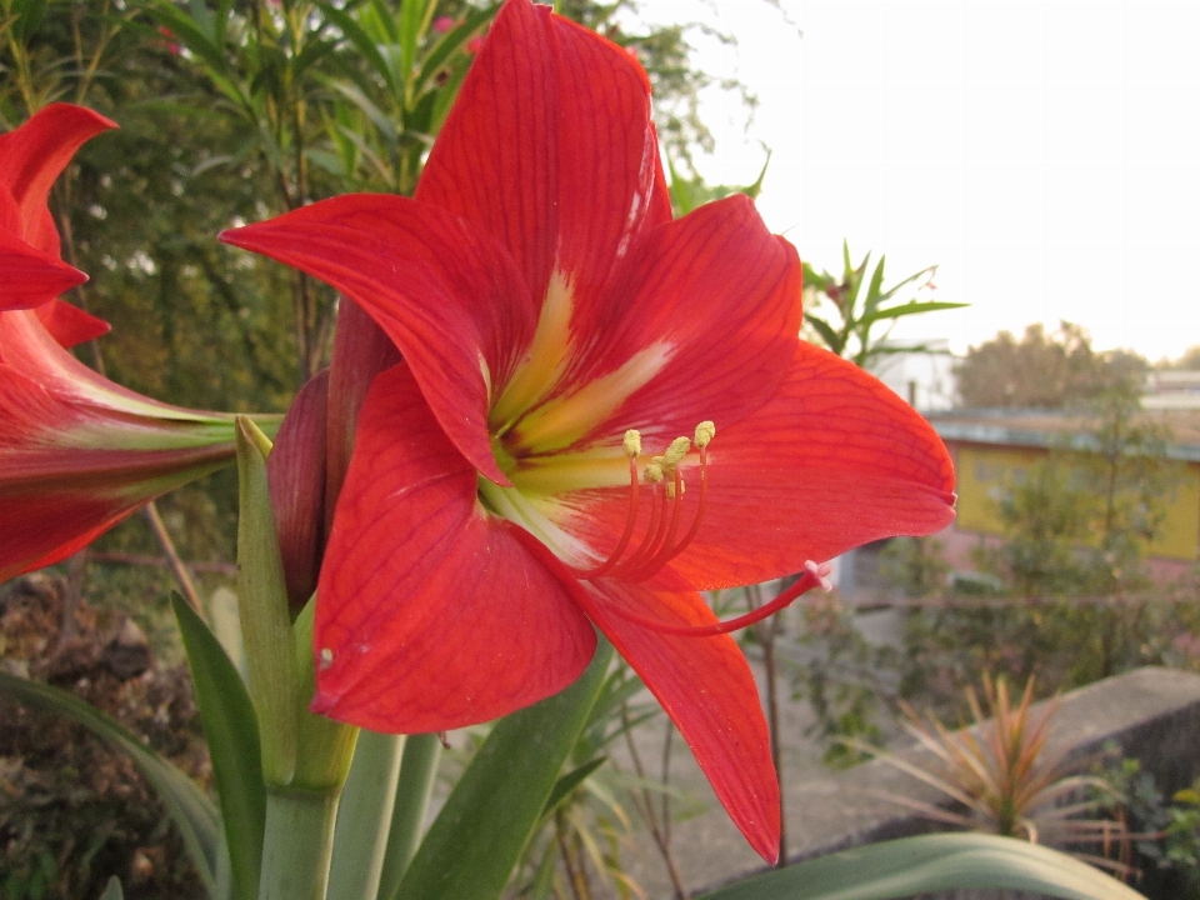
Query: how wide the red flower petal at column 799, row 481 is, in m? Format: JSON
Result: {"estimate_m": 0.052}
Query: what depth is the green bud sheath at column 266, row 611 at
Measure in m. Format: JSON
Result: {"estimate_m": 0.199}
Query: Along whichever side is longest, how long is the green bud sheath at column 266, row 611, in m? Format: JSON
Result: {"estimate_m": 0.070}
